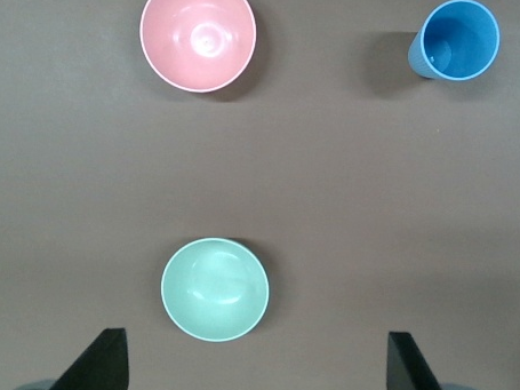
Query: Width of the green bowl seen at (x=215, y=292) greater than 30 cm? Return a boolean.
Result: false
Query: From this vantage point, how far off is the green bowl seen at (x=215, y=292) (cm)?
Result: 59.6 cm
